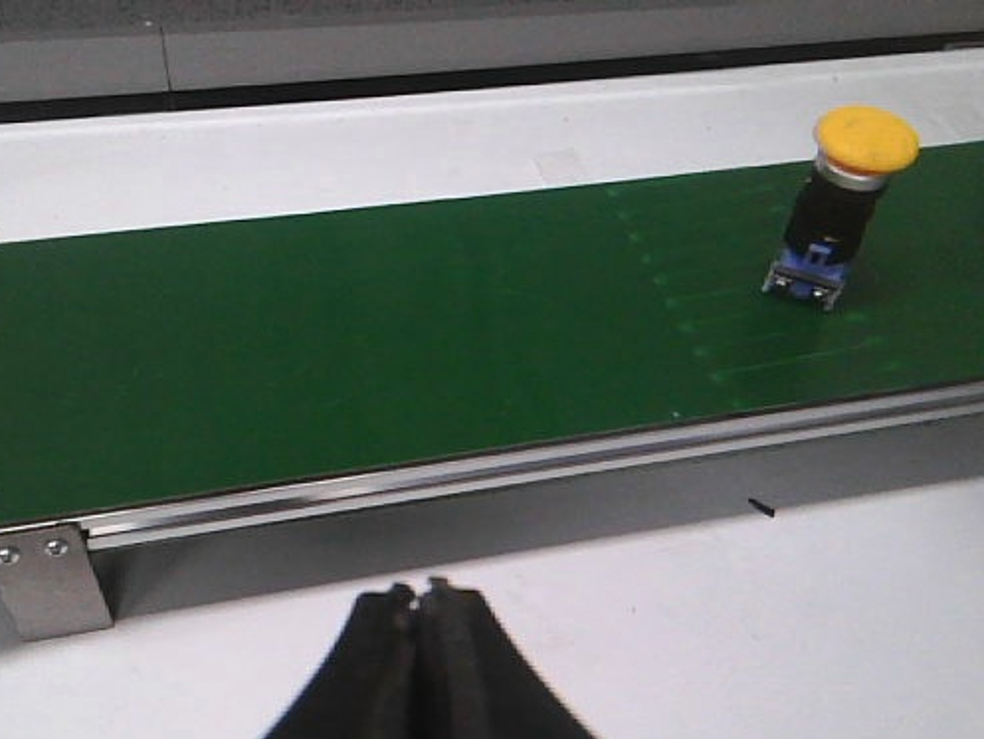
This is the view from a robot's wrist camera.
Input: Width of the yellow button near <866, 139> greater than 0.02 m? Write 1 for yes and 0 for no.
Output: 1
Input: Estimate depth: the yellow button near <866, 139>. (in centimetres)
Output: 36.4
